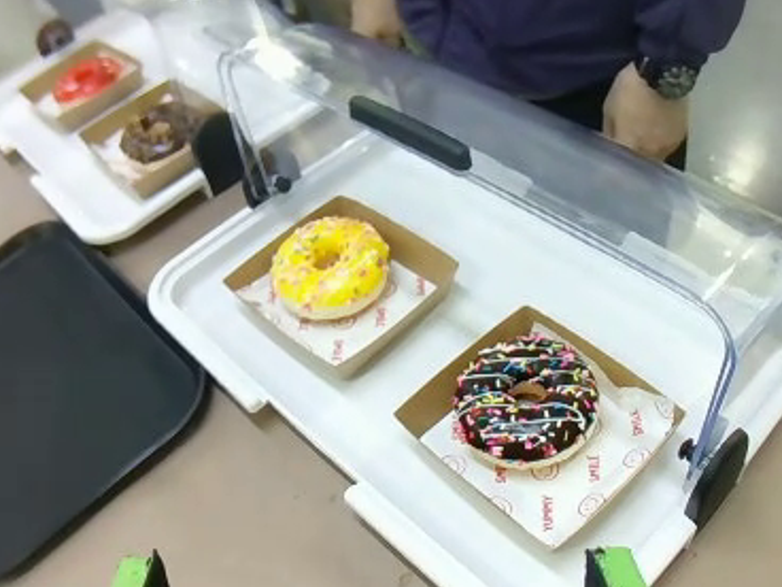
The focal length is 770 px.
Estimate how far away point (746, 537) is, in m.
0.44
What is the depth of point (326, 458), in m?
0.52
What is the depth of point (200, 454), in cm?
53.2
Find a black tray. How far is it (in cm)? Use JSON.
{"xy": [28, 394], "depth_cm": 58.8}
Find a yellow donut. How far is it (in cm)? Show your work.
Position in the image: (330, 266)
Edges: (270, 267), (389, 267)
Apparent span = 389 − 270 = 119 px
Real span ≈ 9.5 cm
Distance = focal length × real span ÷ apparent span = 770 × 9.5 ÷ 119 = 61.5 cm
